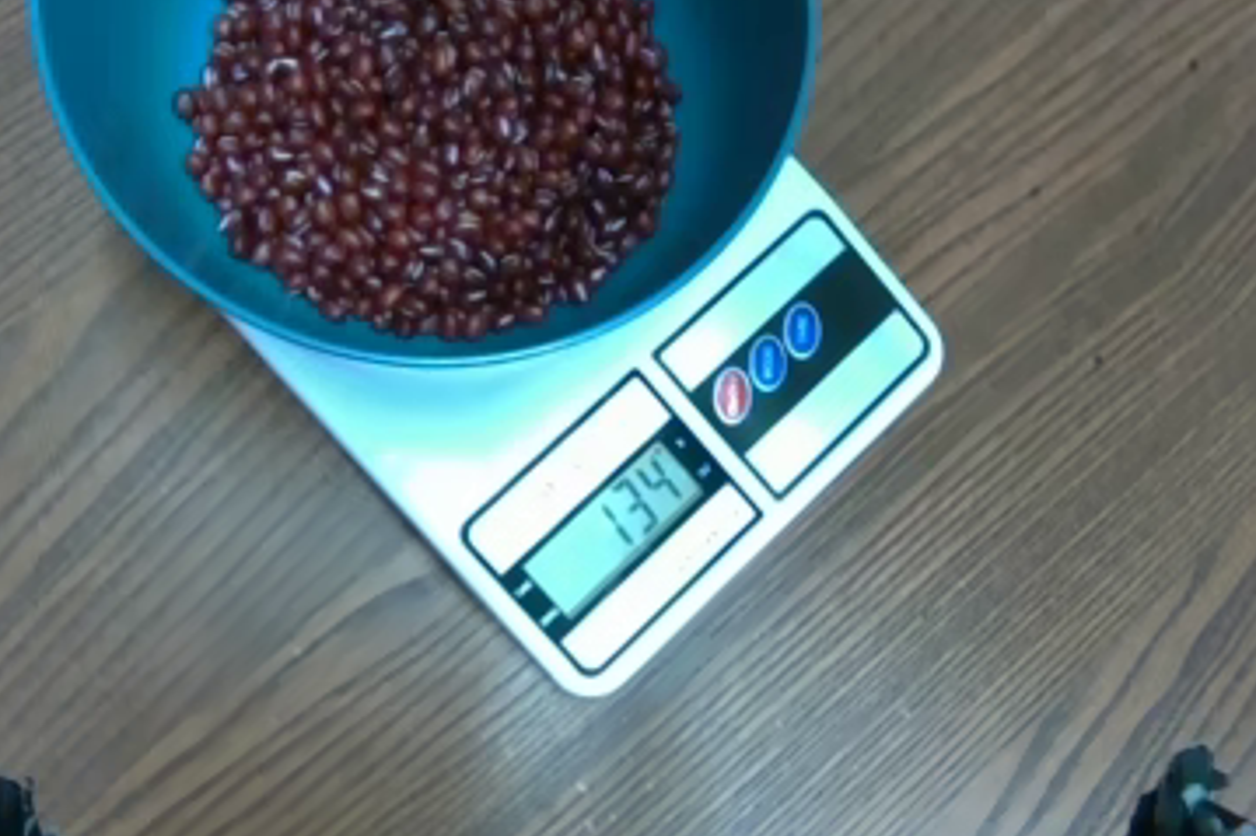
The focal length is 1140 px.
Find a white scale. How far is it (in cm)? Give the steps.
Location: (603, 470)
Opposite edges: (416, 522), (807, 173)
Span in the image = sqrt((807 - 416)^2 + (522 - 173)^2) = 524 px
True span ≈ 15.1 cm
Distance = focal length * true span / span in the image = 1140 * 15.1 / 524 = 32.9 cm
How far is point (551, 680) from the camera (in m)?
0.322
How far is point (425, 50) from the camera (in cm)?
28.9
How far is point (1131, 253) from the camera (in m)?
0.367
